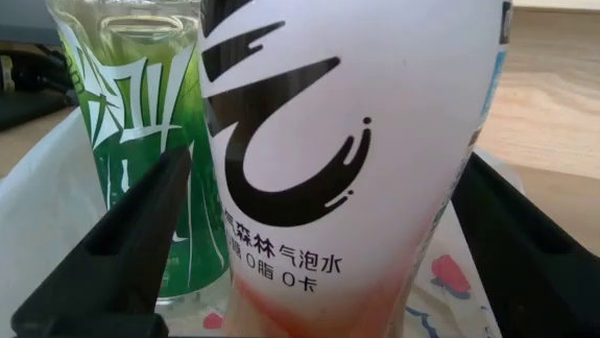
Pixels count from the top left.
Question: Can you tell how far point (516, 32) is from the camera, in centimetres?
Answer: 35.7

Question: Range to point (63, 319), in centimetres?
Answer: 6.0

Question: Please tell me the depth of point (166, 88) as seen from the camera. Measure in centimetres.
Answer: 12.8

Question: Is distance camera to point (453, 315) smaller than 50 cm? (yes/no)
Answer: Yes

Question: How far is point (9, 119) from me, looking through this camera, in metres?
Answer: 0.416

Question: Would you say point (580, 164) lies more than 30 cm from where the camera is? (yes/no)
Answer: Yes

